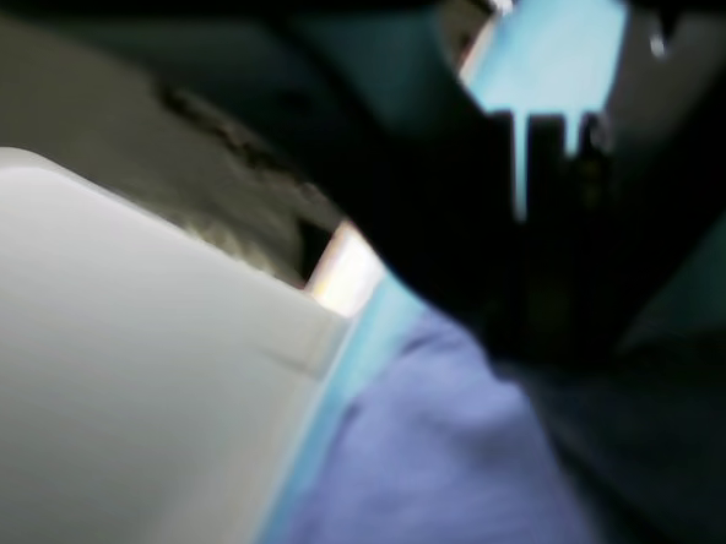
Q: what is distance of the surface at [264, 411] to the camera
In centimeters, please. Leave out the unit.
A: 93.6
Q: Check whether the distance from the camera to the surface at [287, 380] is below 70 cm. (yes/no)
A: No.
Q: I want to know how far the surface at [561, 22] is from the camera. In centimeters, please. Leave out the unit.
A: 64.3
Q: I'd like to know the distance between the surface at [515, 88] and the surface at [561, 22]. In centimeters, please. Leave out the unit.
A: 8.2
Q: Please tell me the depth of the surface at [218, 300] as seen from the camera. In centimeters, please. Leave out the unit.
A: 99.5
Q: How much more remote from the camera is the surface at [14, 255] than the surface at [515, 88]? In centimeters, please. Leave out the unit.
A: 25.0
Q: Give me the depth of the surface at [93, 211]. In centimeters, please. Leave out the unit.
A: 100.1
